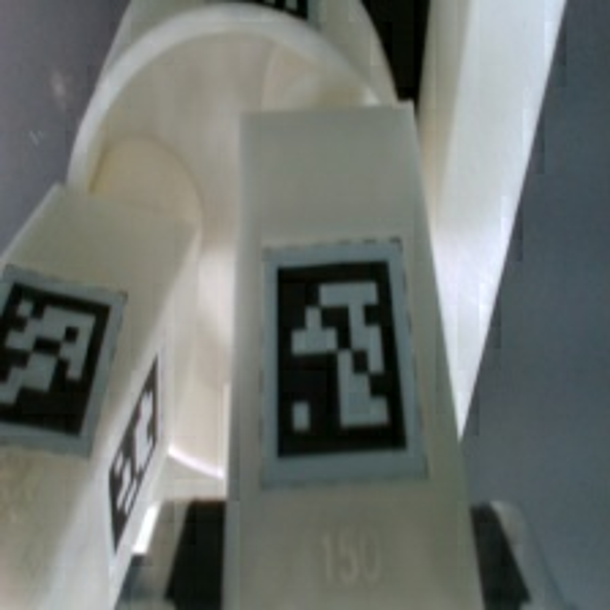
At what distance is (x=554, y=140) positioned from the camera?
141mm

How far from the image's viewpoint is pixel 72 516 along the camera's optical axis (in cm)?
7.6

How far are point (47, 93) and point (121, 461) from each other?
0.079m

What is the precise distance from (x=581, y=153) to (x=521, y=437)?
8.6cm

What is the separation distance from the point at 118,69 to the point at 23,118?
6.1 centimetres

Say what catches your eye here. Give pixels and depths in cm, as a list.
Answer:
- seat [164,137]: 12.4 cm

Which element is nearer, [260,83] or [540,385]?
[260,83]

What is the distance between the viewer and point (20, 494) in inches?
2.93

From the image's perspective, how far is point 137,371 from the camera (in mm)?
93

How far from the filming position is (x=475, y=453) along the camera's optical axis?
205mm

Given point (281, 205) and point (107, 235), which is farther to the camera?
point (107, 235)

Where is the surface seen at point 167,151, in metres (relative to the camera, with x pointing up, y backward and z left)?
(0.024, -0.125, 0.041)

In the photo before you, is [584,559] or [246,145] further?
[584,559]

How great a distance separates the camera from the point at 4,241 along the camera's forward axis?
15.3cm

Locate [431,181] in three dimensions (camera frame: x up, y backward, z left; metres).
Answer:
(0.018, -0.115, -0.033)

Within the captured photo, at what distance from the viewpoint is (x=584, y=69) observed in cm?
13.1

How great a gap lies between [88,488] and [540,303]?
15.9 centimetres

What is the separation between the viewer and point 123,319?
0.311ft
